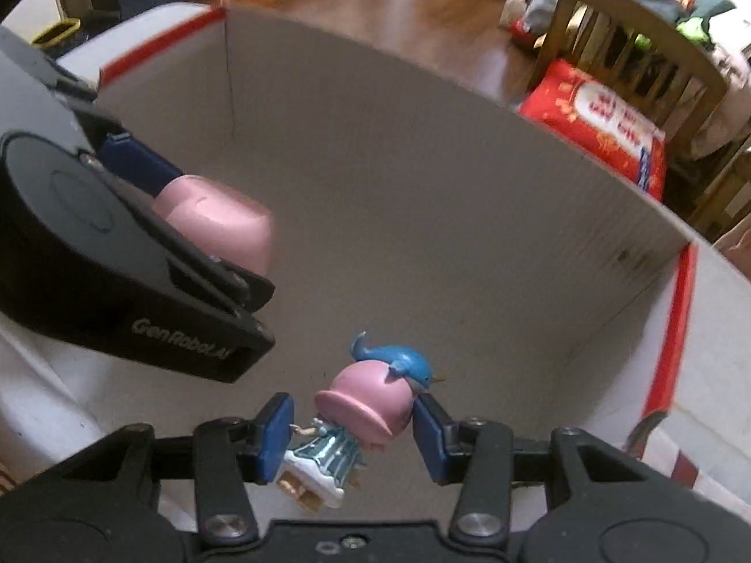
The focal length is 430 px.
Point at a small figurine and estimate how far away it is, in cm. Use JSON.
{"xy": [365, 407], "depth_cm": 13.5}
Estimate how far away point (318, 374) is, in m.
0.22
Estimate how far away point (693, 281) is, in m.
0.14
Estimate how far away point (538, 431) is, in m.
0.21
